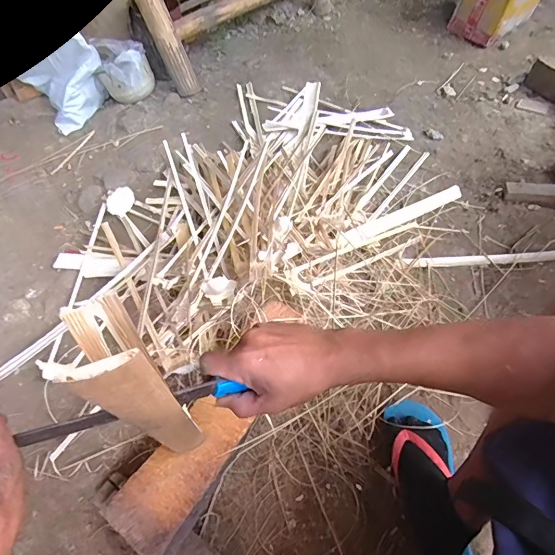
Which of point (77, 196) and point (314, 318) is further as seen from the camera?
point (77, 196)

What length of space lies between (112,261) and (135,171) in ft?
1.252

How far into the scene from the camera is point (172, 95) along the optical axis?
143.5 centimetres

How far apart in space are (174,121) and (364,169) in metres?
0.650

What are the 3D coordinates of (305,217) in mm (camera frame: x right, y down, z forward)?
(61, -130, 883)

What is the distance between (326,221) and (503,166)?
787 millimetres

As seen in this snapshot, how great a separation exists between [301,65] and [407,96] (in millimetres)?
418

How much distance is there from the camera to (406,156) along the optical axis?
127.0 cm

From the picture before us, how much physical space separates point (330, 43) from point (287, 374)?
5.559 ft

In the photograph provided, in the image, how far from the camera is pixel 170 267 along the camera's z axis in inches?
34.43

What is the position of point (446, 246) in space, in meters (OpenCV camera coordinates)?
(0.442, -0.081, 1.062)

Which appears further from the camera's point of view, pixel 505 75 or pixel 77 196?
pixel 505 75

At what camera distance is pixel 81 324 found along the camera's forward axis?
24.1 cm

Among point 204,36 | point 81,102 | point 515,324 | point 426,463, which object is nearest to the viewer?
point 515,324

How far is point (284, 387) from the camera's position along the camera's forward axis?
353 millimetres

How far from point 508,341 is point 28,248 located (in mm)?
1100

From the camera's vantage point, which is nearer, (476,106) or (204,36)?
(476,106)

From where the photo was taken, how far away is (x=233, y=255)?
840mm

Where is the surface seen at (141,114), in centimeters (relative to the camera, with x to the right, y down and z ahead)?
(-45.9, -55.0, 136.7)

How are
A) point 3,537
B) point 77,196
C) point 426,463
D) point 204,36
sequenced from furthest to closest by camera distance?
point 204,36
point 77,196
point 426,463
point 3,537

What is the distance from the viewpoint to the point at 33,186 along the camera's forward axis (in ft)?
4.000

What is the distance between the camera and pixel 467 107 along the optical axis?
151.1 centimetres

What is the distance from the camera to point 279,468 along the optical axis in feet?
2.294
